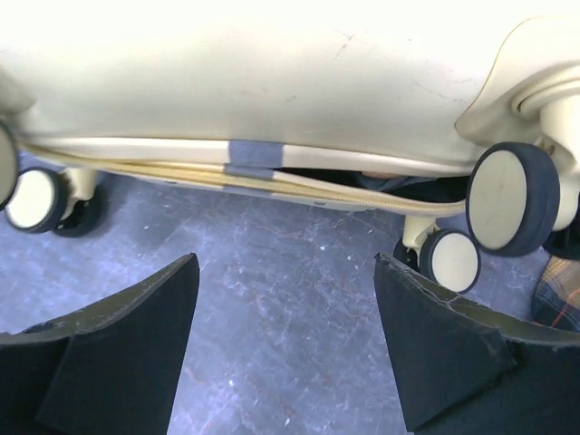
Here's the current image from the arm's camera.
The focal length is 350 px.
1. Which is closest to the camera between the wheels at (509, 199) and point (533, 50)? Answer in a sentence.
The wheels at (509, 199) and point (533, 50) differ in depth, and the closer of them is point (533, 50).
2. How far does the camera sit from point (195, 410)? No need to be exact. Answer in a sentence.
The distance from the camera to point (195, 410) is 31 centimetres.
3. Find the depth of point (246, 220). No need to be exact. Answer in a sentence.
In this image, the depth of point (246, 220) is roughly 33 centimetres.
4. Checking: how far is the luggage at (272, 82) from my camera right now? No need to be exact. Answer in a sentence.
The distance from the camera to the luggage at (272, 82) is 14 centimetres.
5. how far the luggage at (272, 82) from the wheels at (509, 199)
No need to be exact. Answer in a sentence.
The wheels at (509, 199) lie at a distance from the luggage at (272, 82) of about 11 centimetres.
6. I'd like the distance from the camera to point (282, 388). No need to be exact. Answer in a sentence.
The camera's distance to point (282, 388) comes out to 31 centimetres.
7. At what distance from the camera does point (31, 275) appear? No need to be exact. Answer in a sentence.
Along the camera's viewing axis, point (31, 275) is 32 centimetres out.
